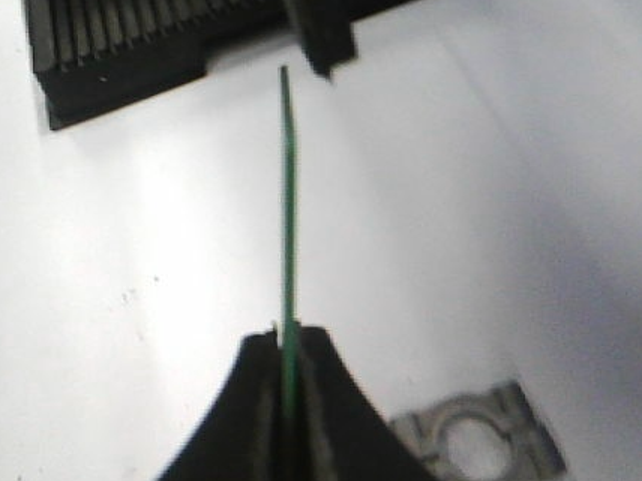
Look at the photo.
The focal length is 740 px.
Range to pixel (447, 174)? Roughly 35.4cm from the viewpoint.
What's the camera depth reading for pixel (519, 84)? About 37.3cm from the camera.
Estimate how far from the lens pixel (380, 89) is. Its depth is about 38.4cm.
